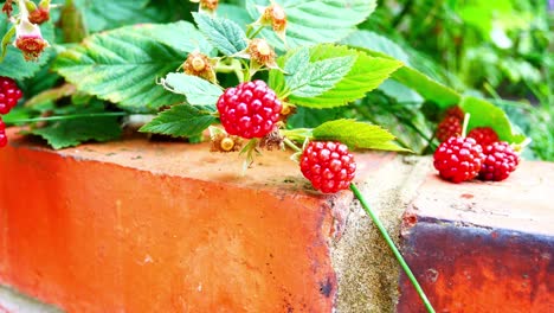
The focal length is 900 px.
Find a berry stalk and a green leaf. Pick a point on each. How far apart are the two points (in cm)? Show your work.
Berry stalk: pixel (65, 117), depth ≈ 29.2 cm
Green leaf: pixel (129, 64), depth ≈ 29.6 cm
Difference in the image plane ≈ 2.7 cm
Depth difference = 29.6 − 29.2 = 0.4 cm
Total distance = √(difference in the image plane² + depth difference²) = √(2.7² + 0.4²) = 2.7 cm
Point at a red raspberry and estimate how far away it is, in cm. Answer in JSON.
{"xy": [249, 109], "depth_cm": 23.2}
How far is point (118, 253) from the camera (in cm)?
27.6
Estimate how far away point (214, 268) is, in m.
0.26
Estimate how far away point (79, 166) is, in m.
0.28
